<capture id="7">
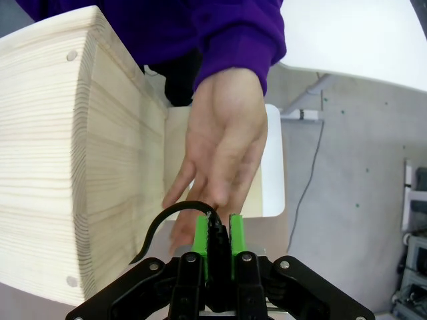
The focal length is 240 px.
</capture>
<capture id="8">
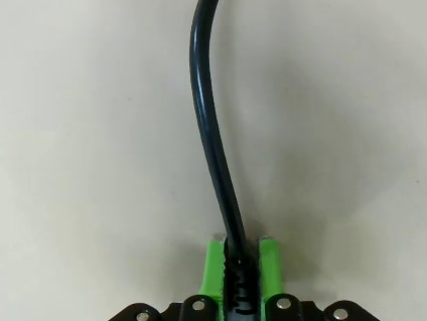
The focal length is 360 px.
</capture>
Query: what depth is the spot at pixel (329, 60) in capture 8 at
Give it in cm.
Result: 13.6 centimetres
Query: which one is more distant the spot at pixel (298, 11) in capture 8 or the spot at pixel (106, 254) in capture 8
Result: the spot at pixel (106, 254) in capture 8
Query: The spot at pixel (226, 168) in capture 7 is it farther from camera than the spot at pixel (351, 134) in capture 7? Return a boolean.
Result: false
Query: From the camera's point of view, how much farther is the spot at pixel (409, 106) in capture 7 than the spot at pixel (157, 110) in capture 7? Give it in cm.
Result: 106.1 centimetres
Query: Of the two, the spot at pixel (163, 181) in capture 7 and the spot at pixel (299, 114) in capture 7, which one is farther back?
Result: the spot at pixel (299, 114) in capture 7
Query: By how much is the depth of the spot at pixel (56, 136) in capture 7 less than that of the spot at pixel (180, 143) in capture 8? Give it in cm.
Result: 3.5 centimetres
